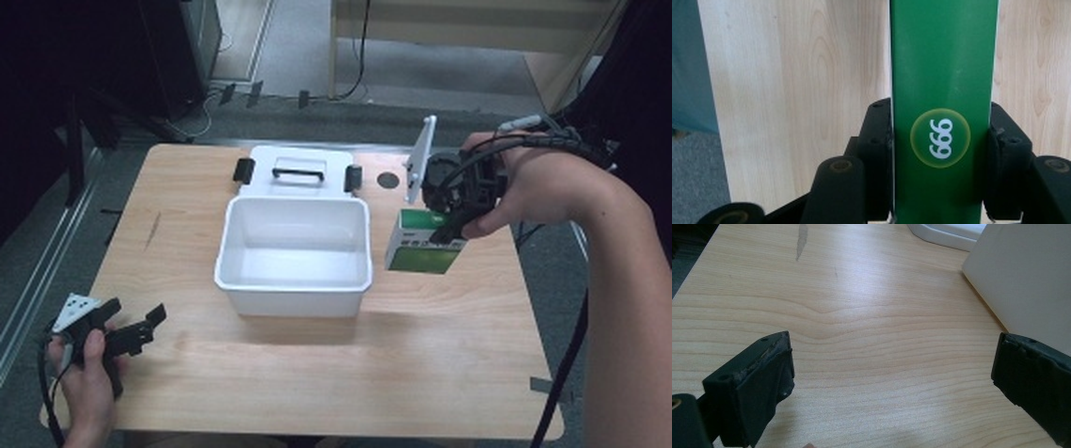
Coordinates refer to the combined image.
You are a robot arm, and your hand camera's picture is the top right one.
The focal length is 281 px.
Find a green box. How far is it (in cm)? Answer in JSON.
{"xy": [942, 112], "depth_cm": 8.2}
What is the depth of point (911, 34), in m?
0.08
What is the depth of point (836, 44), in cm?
33.0
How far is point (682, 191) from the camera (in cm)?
110.7
